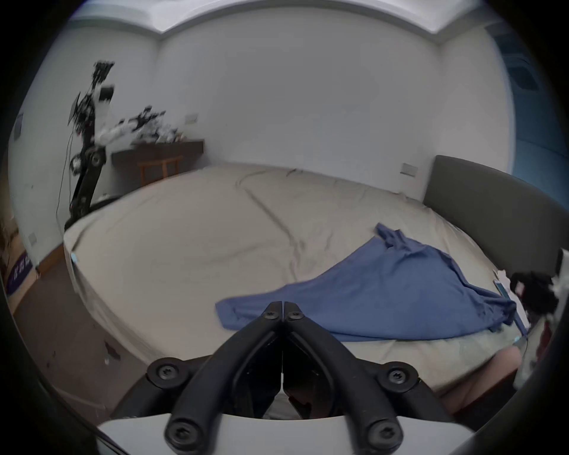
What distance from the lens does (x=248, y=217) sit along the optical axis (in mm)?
503

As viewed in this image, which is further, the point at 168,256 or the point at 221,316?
the point at 168,256

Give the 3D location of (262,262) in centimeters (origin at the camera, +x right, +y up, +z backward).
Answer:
(-4.5, -6.9, -33.4)

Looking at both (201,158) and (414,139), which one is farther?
(201,158)

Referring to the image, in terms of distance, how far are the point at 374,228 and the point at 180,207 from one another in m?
0.691

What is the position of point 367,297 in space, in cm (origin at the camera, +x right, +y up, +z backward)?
(15.0, -12.6, -26.8)

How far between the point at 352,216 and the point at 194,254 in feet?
1.792

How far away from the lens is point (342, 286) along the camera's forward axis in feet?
0.959

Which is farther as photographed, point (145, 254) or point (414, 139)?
point (414, 139)

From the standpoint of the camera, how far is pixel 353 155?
1298mm

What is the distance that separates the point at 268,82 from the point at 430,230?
1610mm

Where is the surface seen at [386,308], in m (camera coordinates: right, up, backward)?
(0.180, -0.143, -0.244)

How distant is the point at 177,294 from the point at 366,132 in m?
1.588

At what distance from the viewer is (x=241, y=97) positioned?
1198 mm

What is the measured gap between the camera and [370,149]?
1.239 m

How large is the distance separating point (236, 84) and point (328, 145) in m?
1.042

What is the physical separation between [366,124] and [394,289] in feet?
4.604

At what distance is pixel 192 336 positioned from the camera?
175 mm

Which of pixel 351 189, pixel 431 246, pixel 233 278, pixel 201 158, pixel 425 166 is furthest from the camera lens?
pixel 201 158

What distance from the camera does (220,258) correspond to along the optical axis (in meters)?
0.330

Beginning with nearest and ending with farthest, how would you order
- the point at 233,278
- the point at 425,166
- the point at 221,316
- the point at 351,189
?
the point at 221,316 < the point at 233,278 < the point at 351,189 < the point at 425,166

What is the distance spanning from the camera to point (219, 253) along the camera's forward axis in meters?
0.340

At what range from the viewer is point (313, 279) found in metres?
0.302
